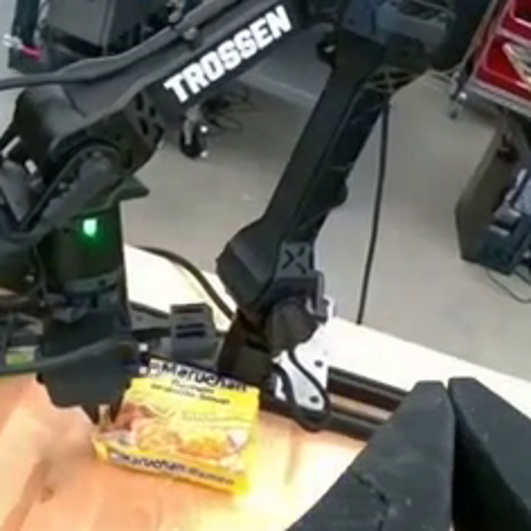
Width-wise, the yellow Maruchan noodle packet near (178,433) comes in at eleven centimetres.
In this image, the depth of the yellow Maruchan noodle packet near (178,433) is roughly sixty-one centimetres.
